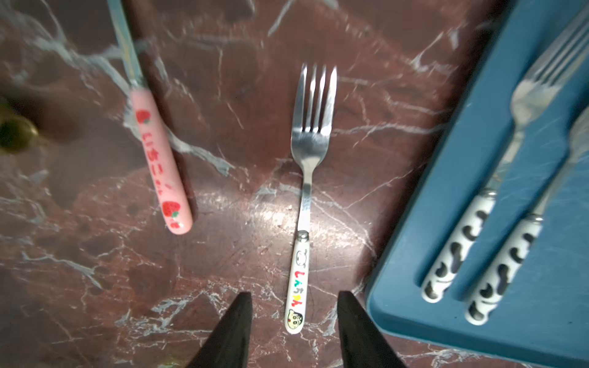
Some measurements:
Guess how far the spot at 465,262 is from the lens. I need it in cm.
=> 15.6
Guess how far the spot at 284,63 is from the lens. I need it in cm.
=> 11.4
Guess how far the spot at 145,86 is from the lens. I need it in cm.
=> 10.8
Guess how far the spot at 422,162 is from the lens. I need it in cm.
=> 13.6
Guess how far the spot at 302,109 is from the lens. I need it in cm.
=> 12.2
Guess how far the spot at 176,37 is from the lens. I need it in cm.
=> 10.8
